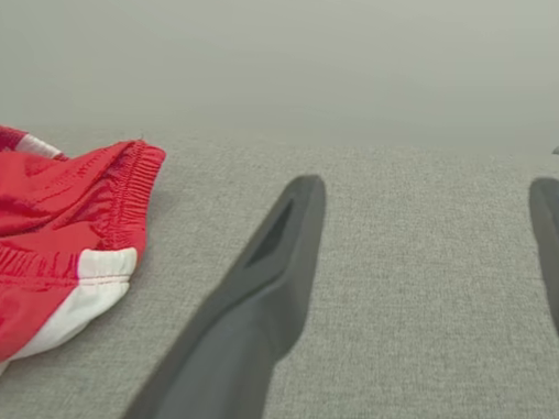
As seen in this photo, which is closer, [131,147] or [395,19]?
[131,147]

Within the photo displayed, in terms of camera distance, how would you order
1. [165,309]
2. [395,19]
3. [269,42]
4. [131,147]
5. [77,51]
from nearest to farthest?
[165,309] → [131,147] → [395,19] → [269,42] → [77,51]

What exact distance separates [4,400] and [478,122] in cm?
60.8

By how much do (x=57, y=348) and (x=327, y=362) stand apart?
0.115 meters

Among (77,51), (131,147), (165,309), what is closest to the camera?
(165,309)

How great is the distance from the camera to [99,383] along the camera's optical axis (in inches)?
9.94

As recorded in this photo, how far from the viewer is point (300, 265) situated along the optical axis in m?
0.089

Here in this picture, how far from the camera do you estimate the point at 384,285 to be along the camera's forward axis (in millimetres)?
280

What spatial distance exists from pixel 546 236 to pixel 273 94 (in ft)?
2.242

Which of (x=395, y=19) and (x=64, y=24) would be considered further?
(x=64, y=24)

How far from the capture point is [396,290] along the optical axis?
276 mm

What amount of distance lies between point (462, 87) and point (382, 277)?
0.471m

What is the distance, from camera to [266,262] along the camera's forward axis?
0.086 metres

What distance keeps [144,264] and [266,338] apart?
0.239m

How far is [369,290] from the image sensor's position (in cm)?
27.9

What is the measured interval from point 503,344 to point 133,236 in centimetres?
19.8

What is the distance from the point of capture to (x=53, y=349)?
270mm

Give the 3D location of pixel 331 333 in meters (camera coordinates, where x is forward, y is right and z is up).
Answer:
(0.258, 0.024, -0.057)

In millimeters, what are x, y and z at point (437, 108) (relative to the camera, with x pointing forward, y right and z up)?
(699, 207, 135)

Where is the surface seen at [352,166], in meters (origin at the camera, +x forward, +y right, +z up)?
(0.397, 0.052, 0.031)

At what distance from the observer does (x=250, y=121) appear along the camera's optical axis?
779mm

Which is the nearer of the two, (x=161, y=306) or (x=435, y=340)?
(x=435, y=340)

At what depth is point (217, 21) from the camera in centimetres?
70.9
